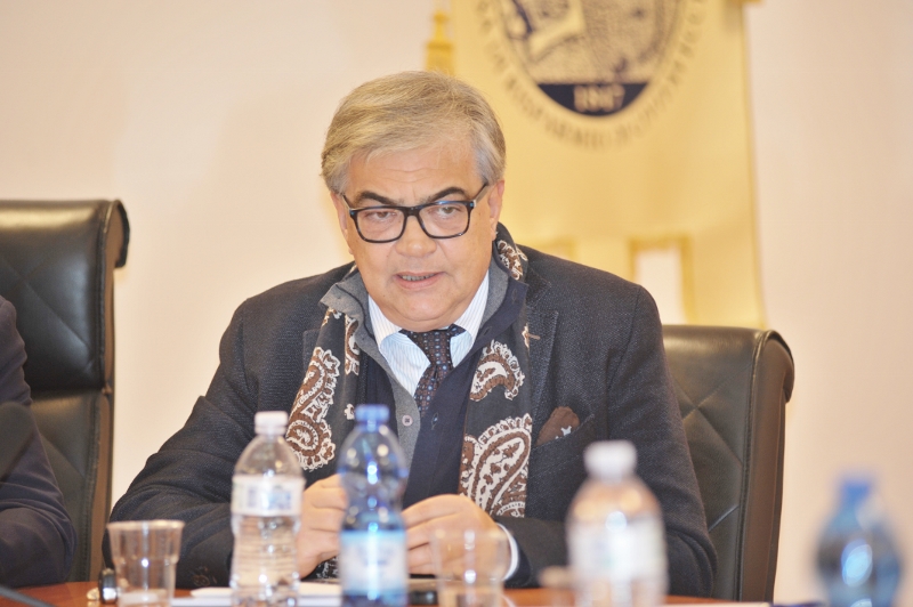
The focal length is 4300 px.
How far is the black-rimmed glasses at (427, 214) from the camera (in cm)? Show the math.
Edges: (348, 213), (487, 187)
Actual size ≈ 15.1 cm
Size in the image = sqrt((487 - 348)^2 + (213 - 187)^2) = 141 px
Depth = focal length * actual size / size in the image = 4300 * 15.1 / 141 = 460.5 cm
